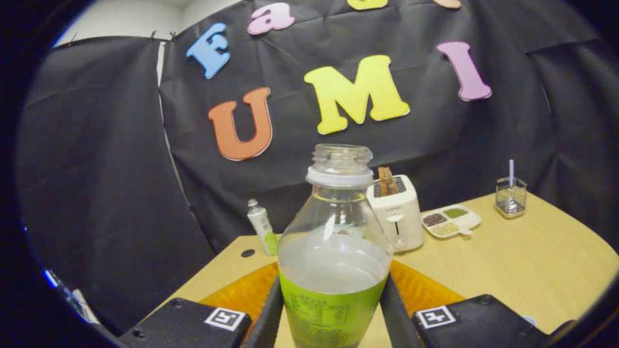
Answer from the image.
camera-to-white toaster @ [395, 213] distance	0.450 m
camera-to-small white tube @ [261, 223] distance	0.625 m
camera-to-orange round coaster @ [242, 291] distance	0.097 m
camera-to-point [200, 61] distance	0.873 m
